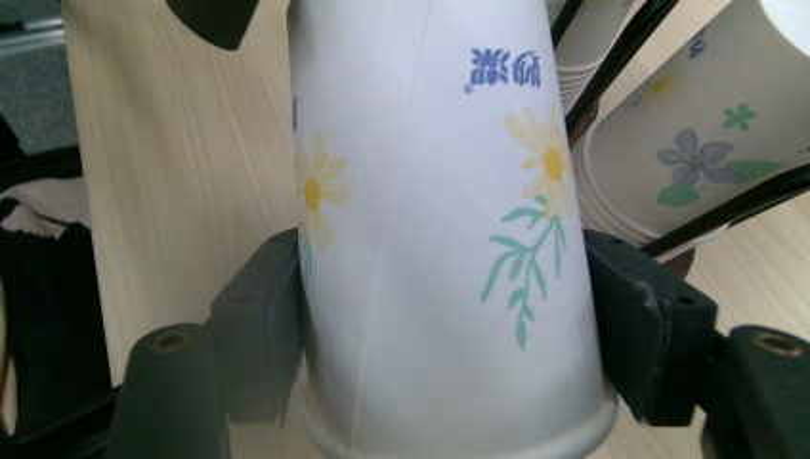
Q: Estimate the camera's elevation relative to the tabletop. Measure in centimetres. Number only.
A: 20.9
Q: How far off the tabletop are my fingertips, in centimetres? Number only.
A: 10.6
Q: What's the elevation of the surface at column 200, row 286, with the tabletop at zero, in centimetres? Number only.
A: 0.0
